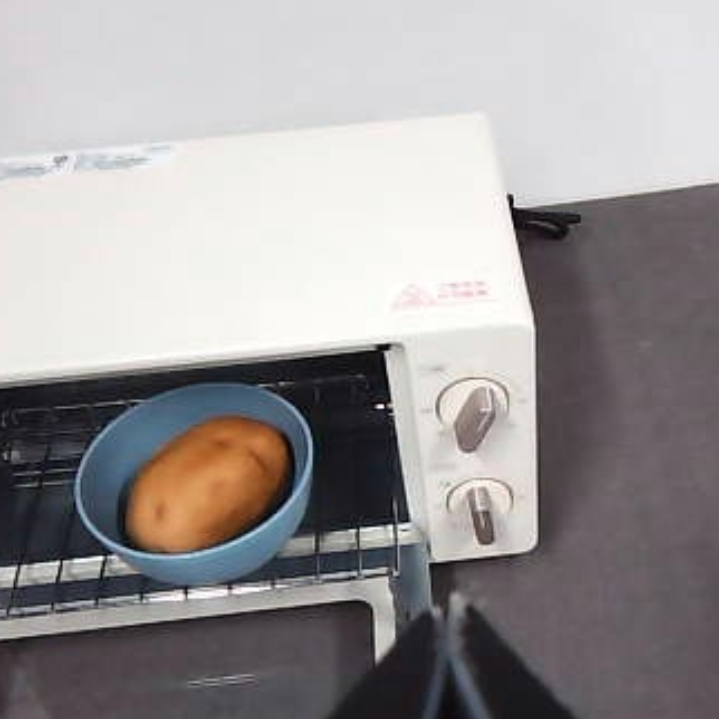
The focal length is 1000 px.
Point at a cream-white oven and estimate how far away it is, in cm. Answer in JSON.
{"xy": [190, 242], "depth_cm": 53.1}
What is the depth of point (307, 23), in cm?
74.8
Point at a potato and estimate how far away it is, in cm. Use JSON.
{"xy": [204, 483], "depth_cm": 49.7}
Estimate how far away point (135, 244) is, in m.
0.532
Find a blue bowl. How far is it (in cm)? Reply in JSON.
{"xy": [114, 523], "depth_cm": 51.6}
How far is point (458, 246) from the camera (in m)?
0.513
